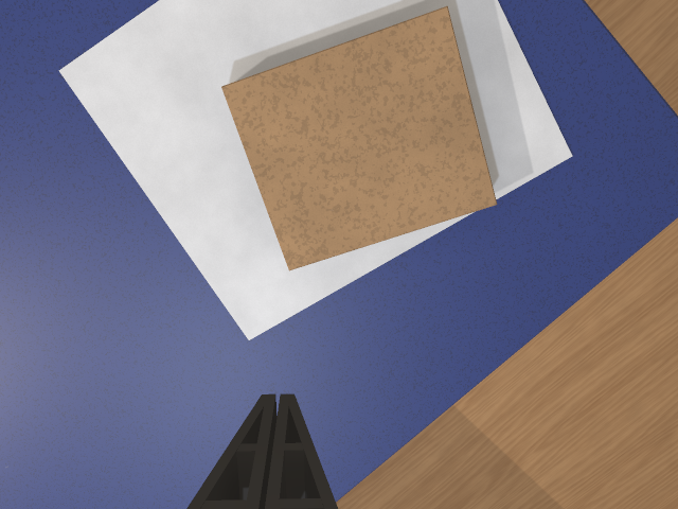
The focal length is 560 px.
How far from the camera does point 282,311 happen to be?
17.07 inches

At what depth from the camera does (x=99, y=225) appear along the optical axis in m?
0.41

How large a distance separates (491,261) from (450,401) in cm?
12.1

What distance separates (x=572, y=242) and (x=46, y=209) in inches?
15.37

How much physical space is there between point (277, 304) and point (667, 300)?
3.763 feet

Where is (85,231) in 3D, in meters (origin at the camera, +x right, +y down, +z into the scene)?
(-0.189, -0.017, 0.413)

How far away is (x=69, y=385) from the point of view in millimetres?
449

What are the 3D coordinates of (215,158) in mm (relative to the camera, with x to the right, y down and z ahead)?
(-88, -68, 399)

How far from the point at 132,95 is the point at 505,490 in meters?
1.35

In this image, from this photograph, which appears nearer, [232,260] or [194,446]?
[232,260]

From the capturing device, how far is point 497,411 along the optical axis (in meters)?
1.34

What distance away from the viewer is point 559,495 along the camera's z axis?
4.647ft

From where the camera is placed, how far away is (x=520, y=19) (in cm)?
38.0

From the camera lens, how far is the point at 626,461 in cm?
139.2

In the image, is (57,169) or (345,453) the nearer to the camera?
(57,169)

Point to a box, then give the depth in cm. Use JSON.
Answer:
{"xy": [363, 140], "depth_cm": 37.2}

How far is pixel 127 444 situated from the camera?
466 millimetres

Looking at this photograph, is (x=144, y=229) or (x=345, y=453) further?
(x=345, y=453)
